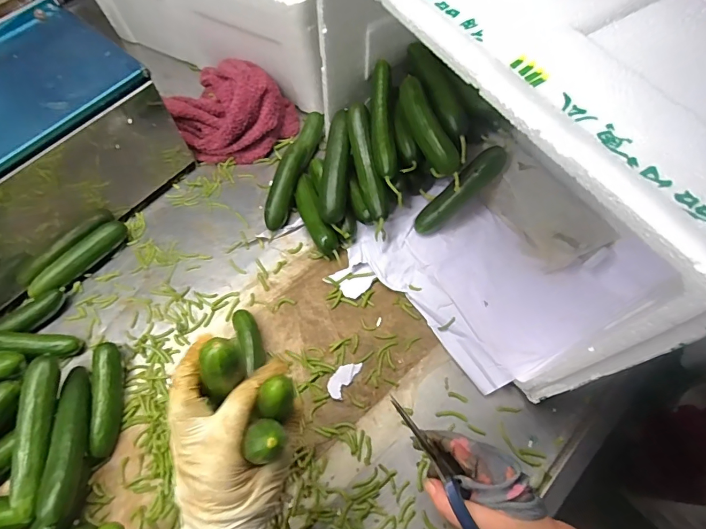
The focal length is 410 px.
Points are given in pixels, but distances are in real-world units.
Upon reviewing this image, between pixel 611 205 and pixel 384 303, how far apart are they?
1.002 feet

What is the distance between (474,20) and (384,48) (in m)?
0.226

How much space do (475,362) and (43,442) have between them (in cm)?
45.4

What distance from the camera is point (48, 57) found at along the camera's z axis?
0.460 meters

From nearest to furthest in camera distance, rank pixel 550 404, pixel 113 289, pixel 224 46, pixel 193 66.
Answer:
pixel 550 404 < pixel 113 289 < pixel 224 46 < pixel 193 66

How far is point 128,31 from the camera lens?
2.311ft

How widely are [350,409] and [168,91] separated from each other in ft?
1.940

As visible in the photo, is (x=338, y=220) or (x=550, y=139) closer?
(x=550, y=139)

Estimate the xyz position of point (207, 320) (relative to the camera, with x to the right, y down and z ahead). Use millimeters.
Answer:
(-179, 69, 502)

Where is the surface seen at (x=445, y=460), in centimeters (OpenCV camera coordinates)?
(8.1, 17.1, 35.7)

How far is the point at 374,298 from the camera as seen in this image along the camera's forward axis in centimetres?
51.0

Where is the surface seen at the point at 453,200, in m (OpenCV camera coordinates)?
(0.120, -0.077, 0.486)

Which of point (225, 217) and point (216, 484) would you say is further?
point (225, 217)

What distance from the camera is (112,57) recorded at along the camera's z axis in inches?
18.38

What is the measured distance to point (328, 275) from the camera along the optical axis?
20.76 inches

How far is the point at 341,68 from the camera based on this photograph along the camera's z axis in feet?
1.612

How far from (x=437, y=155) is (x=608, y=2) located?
200 millimetres

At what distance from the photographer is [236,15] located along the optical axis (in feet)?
1.691

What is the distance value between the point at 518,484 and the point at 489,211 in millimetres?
326

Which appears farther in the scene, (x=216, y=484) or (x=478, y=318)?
(x=478, y=318)

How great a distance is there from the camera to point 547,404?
45.3 centimetres

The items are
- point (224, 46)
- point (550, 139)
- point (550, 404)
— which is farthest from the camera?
point (224, 46)

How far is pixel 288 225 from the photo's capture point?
55.8 cm
